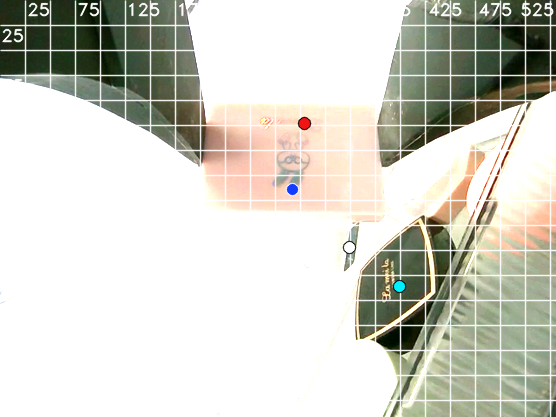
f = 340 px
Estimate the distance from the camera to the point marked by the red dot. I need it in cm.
It's about 14.4 centimetres away.
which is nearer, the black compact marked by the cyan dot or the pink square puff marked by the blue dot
Pretty sure it's the pink square puff.
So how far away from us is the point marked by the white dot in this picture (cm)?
Roughly 27.8 centimetres from the viewpoint.
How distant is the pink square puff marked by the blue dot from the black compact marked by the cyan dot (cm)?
~8.9 centimetres
